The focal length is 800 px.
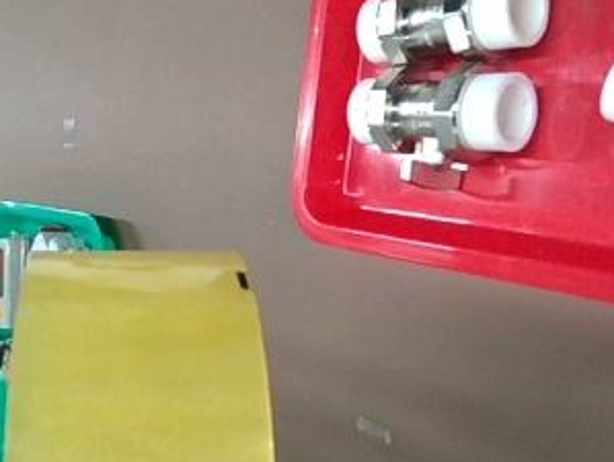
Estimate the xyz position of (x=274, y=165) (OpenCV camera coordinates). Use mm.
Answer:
(-26, -49, 597)

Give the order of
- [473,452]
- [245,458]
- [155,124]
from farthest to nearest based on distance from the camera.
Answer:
[155,124], [473,452], [245,458]

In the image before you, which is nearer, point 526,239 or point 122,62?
point 526,239

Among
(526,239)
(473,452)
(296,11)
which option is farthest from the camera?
(296,11)

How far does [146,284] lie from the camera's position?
6.54 inches

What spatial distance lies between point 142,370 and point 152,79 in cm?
59.3

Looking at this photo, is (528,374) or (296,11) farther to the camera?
(296,11)

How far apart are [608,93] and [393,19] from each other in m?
0.132

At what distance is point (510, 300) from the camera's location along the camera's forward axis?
1.506 feet

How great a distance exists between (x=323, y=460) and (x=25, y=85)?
1.904 feet

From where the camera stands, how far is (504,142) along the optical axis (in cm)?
43.3

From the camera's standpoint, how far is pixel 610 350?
0.420 metres

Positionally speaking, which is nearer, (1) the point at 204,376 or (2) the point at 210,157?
(1) the point at 204,376

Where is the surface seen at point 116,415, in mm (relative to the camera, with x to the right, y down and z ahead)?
(-36, 34, 144)

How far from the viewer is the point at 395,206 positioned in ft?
1.681

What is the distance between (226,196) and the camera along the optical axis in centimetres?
63.3

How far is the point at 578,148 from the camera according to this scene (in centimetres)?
43.0

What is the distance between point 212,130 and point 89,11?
0.248 m

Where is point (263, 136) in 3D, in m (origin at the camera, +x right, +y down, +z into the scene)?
(-0.034, -0.071, 0.605)

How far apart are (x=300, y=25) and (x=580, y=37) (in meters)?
0.211

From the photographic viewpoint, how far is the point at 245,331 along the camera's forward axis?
15.9 centimetres

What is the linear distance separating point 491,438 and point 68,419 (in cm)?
36.4

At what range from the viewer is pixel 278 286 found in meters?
0.590
